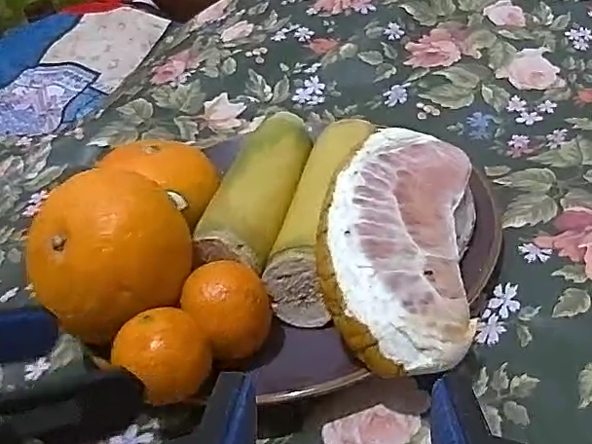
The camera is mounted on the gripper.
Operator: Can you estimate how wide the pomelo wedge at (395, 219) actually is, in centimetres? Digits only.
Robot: 5.2
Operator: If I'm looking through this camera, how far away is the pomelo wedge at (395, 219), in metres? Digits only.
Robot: 0.209
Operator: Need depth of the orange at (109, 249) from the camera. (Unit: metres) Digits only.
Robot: 0.195
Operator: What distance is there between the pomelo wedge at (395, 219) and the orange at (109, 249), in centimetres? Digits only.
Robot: 9.9
